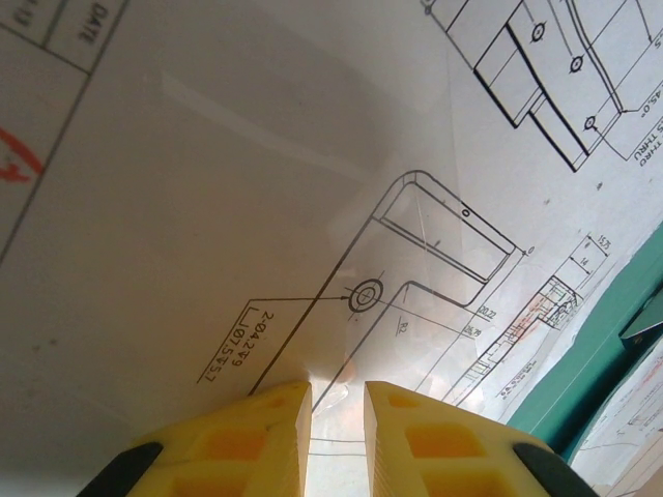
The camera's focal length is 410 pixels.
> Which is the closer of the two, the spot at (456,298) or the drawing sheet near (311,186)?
The drawing sheet near (311,186) is closer to the camera.
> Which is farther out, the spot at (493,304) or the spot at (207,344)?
It's the spot at (493,304).
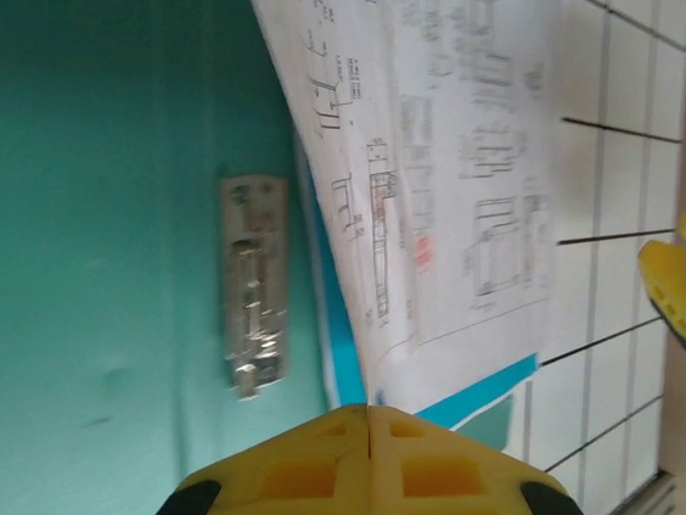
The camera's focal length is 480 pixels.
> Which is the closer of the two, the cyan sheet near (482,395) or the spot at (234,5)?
The spot at (234,5) is closer to the camera.
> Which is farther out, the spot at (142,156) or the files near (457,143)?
It's the files near (457,143).
